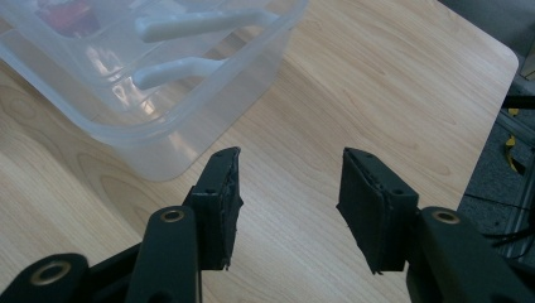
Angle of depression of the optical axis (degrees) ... 66
